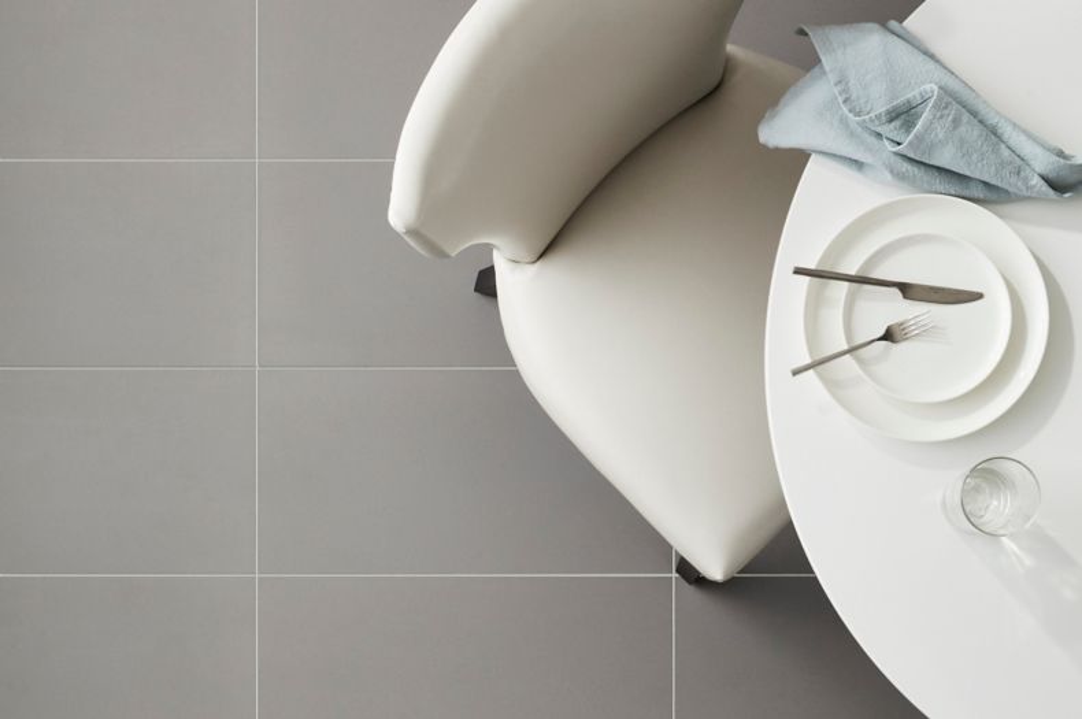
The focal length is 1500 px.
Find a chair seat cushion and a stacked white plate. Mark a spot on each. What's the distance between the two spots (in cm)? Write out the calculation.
Chair seat cushion: pixel (669, 322), depth ~ 193.7 cm
Stacked white plate: pixel (960, 334), depth ~ 163.4 cm
Difference in the image plane ~ 29.2 cm
Depth difference = 193.7 - 163.4 = 30.3 cm
Distance = sqrt(difference in the image plane**2 + depth difference**2) = sqrt(29.2**2 + 30.3**2) = 42.1 cm
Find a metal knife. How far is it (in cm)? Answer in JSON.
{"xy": [900, 286], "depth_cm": 163.0}
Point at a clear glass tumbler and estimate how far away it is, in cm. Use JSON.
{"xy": [995, 497], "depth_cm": 160.2}
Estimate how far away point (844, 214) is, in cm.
166.4
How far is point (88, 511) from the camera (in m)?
2.53
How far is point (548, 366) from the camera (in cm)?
194.4
